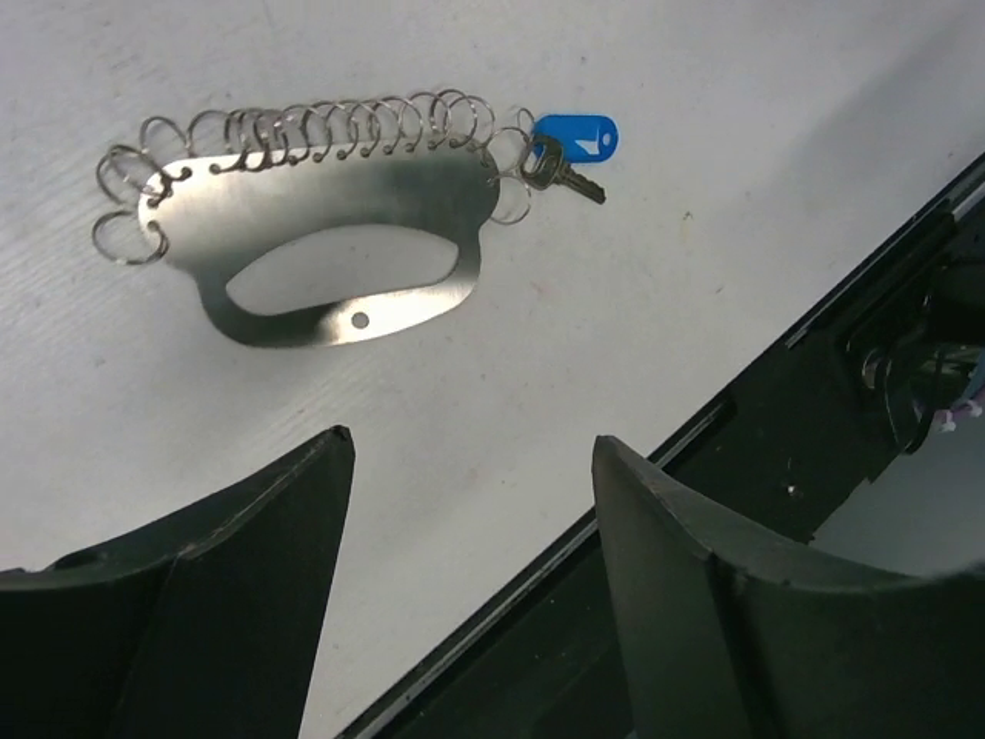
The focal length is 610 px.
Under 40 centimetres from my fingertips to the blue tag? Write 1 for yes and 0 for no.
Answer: 1
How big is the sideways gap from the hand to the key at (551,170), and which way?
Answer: 3.3 centimetres right
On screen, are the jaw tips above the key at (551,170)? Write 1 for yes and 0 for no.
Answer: 0
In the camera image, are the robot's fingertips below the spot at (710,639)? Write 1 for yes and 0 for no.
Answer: 0
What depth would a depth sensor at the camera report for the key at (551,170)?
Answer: ~29.7 centimetres
